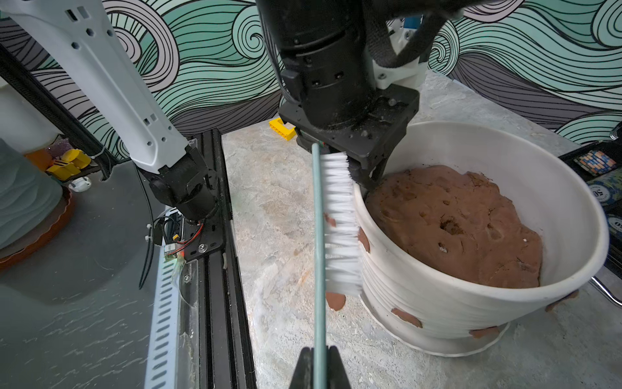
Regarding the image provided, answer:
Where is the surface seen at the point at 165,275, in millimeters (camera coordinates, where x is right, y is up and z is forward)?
(-243, -125, 356)

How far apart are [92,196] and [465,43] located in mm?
997

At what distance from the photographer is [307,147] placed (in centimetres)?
18.4

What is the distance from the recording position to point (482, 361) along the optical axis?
0.253 metres

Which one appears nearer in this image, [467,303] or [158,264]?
[467,303]

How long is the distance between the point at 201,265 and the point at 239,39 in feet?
1.644

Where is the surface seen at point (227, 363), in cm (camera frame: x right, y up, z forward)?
(-11.1, -20.6, 28.1)

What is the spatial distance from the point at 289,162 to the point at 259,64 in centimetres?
30.3

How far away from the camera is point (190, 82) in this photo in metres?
0.565

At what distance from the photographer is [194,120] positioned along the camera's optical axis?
0.616 m

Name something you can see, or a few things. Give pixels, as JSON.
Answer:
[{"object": "brush", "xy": [340, 222]}]

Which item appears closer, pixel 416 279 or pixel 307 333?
pixel 416 279

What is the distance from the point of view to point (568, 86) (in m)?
0.457

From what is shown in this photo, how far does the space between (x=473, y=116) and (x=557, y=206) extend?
413 millimetres

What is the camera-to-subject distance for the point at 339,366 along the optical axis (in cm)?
7.1

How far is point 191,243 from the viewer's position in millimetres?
378

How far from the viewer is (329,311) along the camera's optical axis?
11.91 inches

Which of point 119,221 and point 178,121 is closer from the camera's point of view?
point 119,221
